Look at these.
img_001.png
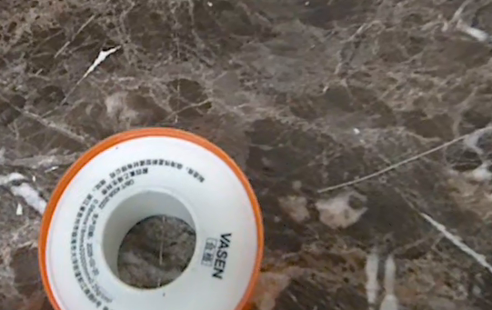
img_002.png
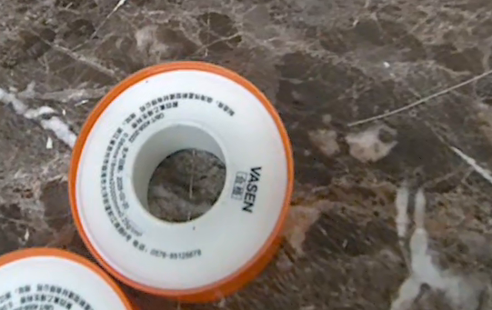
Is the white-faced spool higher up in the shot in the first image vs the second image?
no
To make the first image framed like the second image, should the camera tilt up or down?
down
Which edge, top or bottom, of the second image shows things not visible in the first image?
bottom
